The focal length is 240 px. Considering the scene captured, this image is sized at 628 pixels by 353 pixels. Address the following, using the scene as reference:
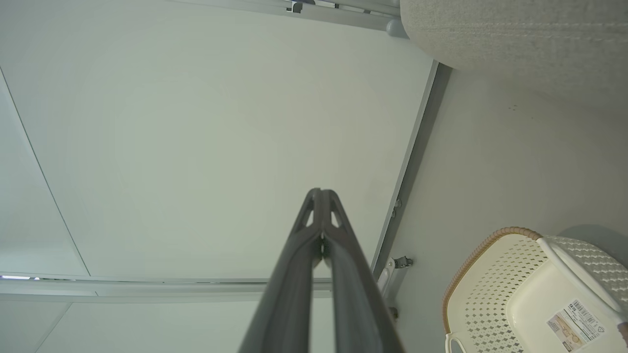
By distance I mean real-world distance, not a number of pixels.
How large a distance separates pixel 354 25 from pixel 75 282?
134.4cm

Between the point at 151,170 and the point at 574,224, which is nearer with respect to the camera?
the point at 574,224

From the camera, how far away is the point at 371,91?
70.3cm

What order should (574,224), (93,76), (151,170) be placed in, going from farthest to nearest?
(151,170), (93,76), (574,224)

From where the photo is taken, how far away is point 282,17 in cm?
60.0

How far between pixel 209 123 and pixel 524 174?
78.9 centimetres

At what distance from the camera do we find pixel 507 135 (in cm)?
52.1

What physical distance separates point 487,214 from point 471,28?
493mm

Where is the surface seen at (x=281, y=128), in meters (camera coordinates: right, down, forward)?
(-0.098, -0.148, 0.732)

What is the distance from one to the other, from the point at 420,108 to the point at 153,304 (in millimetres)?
1138

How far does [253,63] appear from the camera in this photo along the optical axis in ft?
2.109

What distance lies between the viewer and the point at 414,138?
778 mm

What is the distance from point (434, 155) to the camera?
76.9 cm

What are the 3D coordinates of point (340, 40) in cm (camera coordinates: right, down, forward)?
(7.1, -36.3, 63.4)

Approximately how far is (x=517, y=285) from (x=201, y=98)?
0.857 m

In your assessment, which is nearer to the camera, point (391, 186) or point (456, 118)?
point (456, 118)

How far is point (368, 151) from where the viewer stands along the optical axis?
792 mm

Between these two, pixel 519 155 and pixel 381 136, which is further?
pixel 381 136

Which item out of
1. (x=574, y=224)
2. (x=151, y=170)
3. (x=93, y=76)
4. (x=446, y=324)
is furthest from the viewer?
(x=151, y=170)

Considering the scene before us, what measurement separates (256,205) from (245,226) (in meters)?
0.103

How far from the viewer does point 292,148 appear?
76.6 cm

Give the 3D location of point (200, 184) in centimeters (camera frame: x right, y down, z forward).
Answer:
(-37.4, 2.4, 79.4)

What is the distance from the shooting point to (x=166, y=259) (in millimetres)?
931
